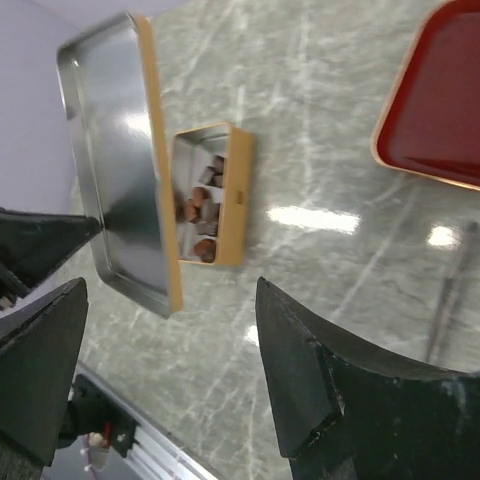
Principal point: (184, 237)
Query: Where would the lid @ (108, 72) be in the camera's coordinate system (x right, y down, z forward)? Give x, y, z in millimeters.
Result: [-48, -107, 253]
